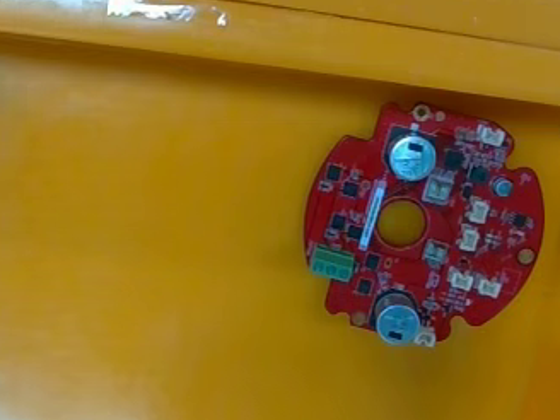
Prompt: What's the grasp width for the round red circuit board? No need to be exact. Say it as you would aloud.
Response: nine centimetres

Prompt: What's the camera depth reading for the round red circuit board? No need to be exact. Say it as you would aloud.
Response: twenty-six centimetres

